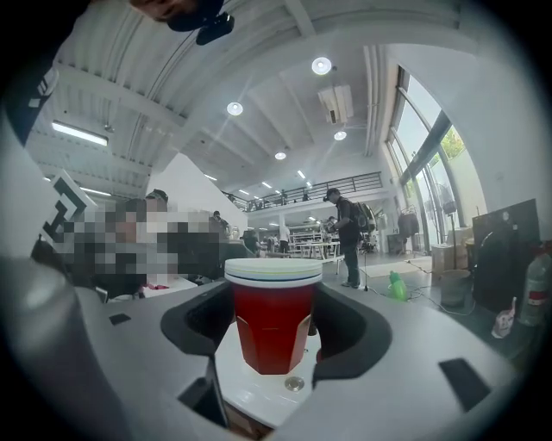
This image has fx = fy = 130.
From the camera's viewpoint, is the spot at pixel (358, 207) closer in than the spot at pixel (319, 183)? (yes/no)

yes

Depth to the spot at pixel (275, 145), please. Round it. Don't use digits.

six hundred seventy centimetres

If I'm looking through this camera, how far away is the spot at pixel (342, 213)? Round it. Don't use digits.

one hundred seventy centimetres

How far does the spot at pixel (388, 270) sit from the spot at pixel (275, 145)? Round it. Don't use digits.

seven hundred thirty-one centimetres

Which is closer: the spot at pixel (234, 184), the spot at pixel (388, 270)?

the spot at pixel (388, 270)

depth from camera for the spot at pixel (377, 128)
Round it. Don't use digits.

three hundred fifty-nine centimetres

